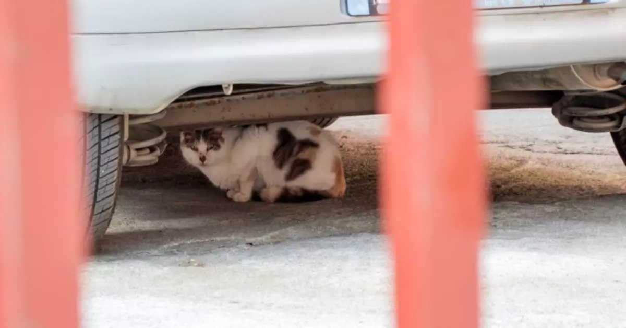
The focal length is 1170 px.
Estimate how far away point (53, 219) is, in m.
1.644
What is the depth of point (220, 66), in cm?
246.2
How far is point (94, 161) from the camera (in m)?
2.593
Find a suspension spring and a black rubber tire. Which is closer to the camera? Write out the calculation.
Suspension spring: pixel (144, 140), depth ≈ 295.1 cm
Black rubber tire: pixel (101, 170), depth ≈ 260.7 cm
Compare the depths: 260.7 < 295.1
Closer to the camera: black rubber tire
